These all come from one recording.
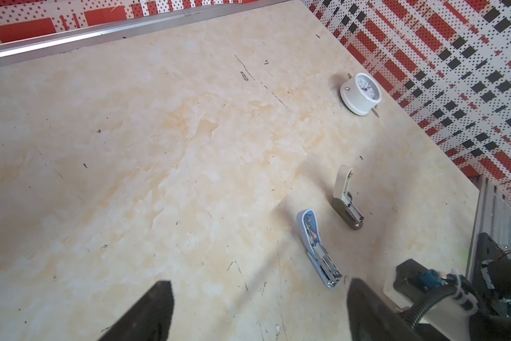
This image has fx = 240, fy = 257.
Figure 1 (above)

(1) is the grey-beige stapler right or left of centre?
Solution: Right
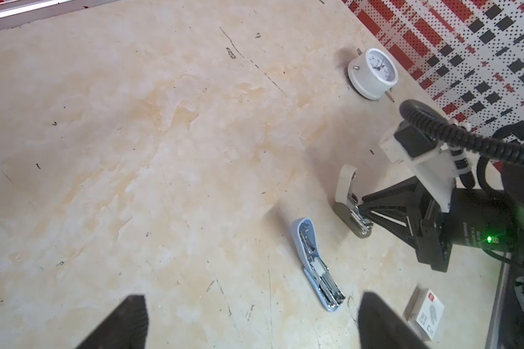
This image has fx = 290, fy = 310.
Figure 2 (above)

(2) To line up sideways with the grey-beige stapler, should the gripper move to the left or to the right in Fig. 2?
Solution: Right
